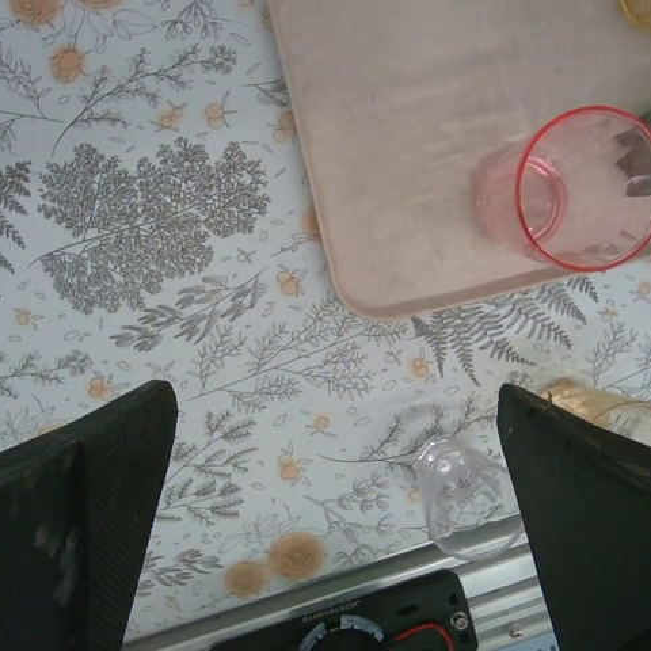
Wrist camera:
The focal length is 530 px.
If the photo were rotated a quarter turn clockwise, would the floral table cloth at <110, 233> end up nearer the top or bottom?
top
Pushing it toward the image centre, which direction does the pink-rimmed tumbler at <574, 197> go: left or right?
left
